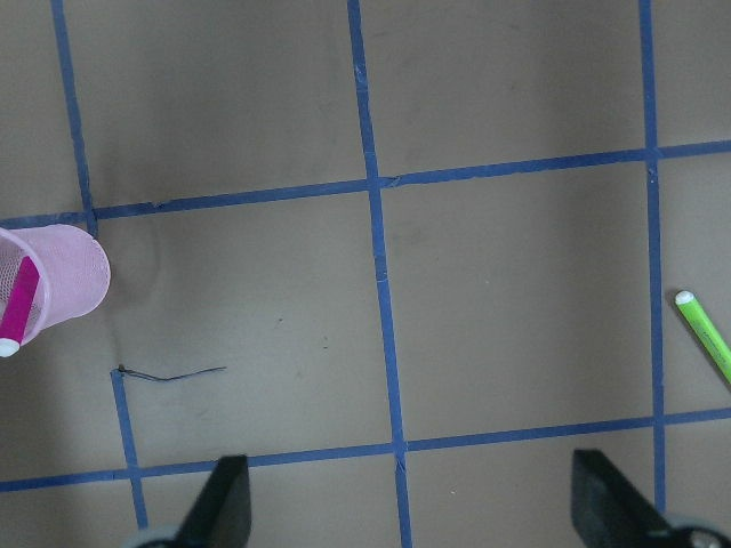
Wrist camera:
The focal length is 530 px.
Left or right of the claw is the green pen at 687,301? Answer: right
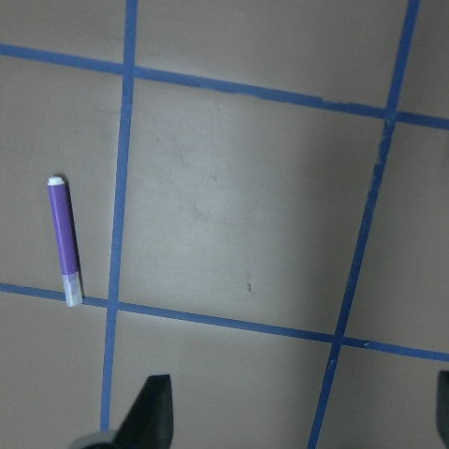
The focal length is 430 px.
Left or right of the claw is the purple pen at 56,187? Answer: left
